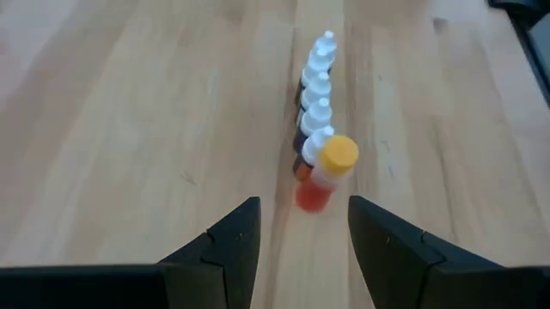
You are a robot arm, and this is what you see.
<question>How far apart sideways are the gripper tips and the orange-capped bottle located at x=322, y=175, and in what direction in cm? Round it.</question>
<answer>Right 1 centimeter.</answer>
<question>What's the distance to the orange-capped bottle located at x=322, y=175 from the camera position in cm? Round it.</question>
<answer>13 centimeters.</answer>
